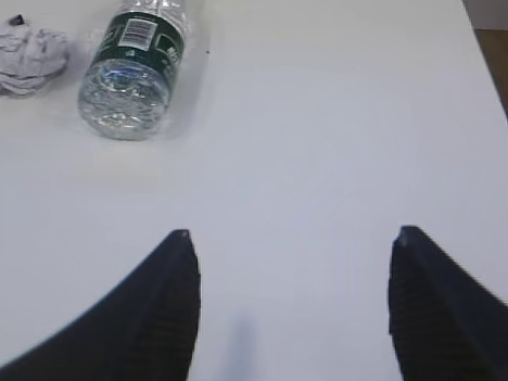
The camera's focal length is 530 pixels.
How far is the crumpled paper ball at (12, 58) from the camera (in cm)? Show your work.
Real size ≈ 5.4 cm
Opposite edges: (2, 23), (23, 95)
Size in the image = √((23 - 2)² + (95 - 23)²) = 75 px
Depth = focal length · real size / size in the image = 530 · 5.4 / 75 = 38.2 cm
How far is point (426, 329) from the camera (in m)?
0.093
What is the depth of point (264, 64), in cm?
47.4
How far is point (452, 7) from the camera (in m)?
0.562
